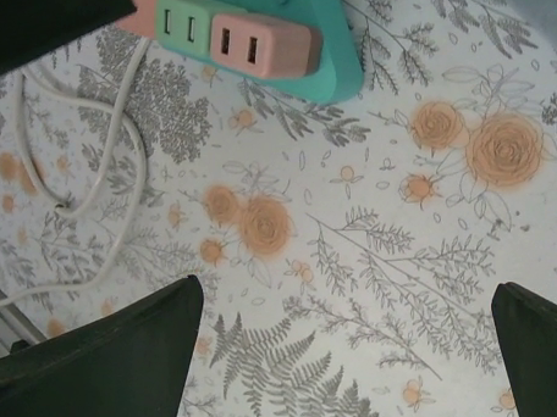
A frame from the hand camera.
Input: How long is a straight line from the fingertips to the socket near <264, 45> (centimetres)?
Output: About 14.2 cm straight-line.
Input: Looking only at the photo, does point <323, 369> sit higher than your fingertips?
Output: No.
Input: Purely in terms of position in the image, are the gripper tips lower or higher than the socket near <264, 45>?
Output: The gripper tips are lower in the image.
